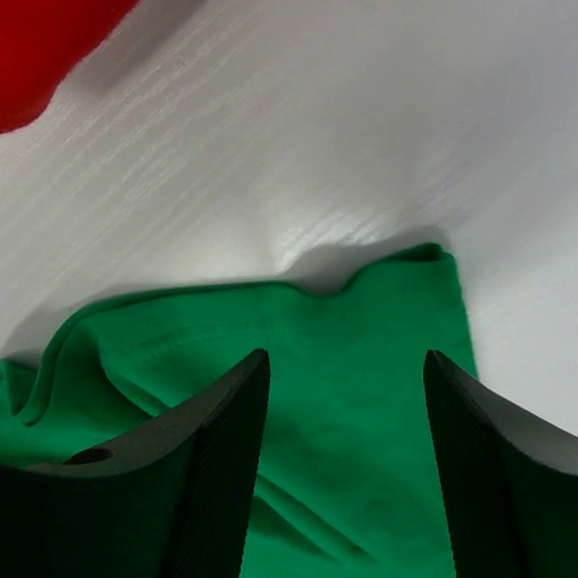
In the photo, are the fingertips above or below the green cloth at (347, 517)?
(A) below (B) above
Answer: B
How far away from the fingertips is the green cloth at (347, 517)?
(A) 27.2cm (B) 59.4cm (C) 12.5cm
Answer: C
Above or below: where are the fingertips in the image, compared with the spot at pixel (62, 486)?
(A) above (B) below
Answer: A
